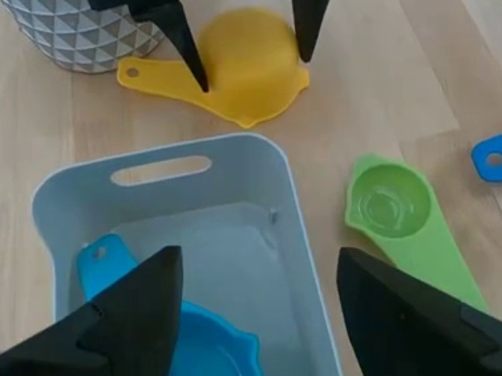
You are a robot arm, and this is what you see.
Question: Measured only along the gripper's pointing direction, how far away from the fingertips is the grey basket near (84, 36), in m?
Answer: roughly 0.24 meters

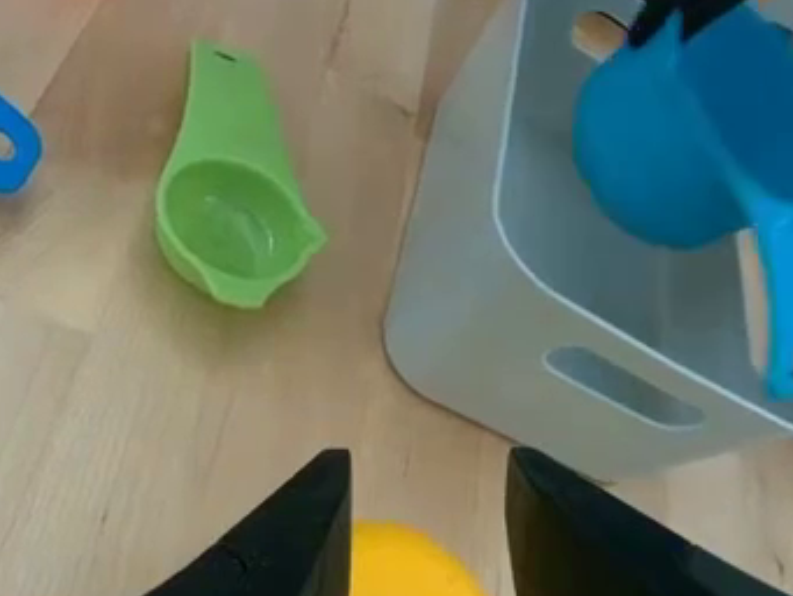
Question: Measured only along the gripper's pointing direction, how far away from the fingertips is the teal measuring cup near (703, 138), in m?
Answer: roughly 0.16 meters

